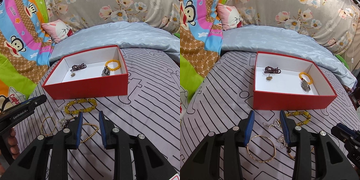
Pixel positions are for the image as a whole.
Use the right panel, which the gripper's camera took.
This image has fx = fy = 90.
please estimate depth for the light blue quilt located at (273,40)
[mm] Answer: 509 mm from the camera.
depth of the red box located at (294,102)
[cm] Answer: Close to 18.1 cm.
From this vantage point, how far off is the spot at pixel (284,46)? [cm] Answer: Maybe 45.2 cm.
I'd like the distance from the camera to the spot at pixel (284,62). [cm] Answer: It's about 30.6 cm away.
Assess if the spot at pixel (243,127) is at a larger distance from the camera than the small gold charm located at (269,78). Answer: no
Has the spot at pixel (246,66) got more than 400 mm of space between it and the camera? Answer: no
